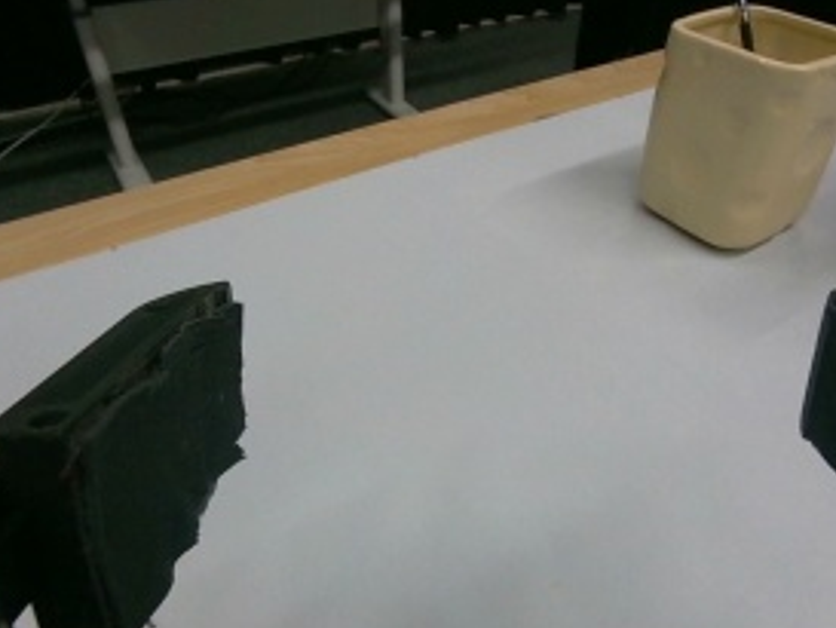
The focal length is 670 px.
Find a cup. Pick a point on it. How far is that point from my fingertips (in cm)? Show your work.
Where the fingertips would meet: pixel (519, 341), depth ≈ 11.4 cm
Cup: pixel (751, 124), depth ≈ 33.0 cm
Ahead = object depth - fingertip depth = 33.0 - 11.4 = 21.6 cm
Right of the fingertips ≈ 13.4 cm
Down from the fingertips ≈ -9.4 cm
Distance = √(ahead² + right² + down²) = √(21.6² + 13.4² + (-9.4)²) = 27.1 cm
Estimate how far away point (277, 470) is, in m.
0.259
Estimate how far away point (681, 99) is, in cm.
35.5
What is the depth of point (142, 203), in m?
0.441
